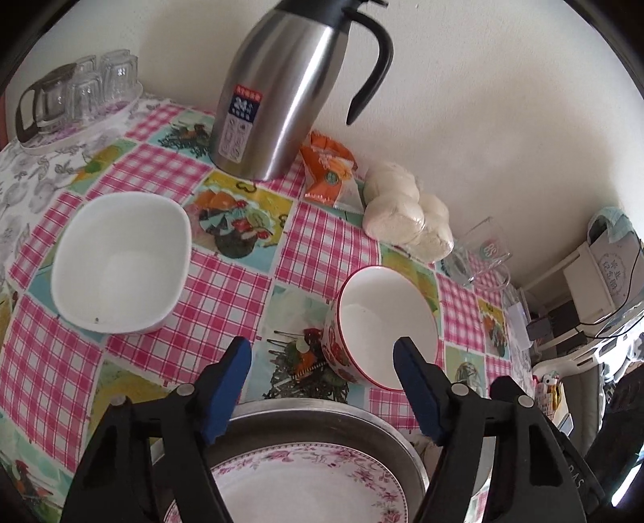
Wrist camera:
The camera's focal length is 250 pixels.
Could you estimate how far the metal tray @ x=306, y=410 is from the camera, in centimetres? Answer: 13.5 centimetres.
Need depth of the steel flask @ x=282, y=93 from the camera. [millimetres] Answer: Somewhere near 199 millimetres.
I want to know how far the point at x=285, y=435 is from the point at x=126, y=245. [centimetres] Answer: Close to 20.3 centimetres.
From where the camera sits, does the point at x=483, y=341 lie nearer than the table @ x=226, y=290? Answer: Nope.
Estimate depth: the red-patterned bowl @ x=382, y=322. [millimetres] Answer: Roughly 262 millimetres from the viewpoint.
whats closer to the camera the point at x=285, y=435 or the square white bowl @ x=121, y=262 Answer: The point at x=285, y=435 is closer to the camera.
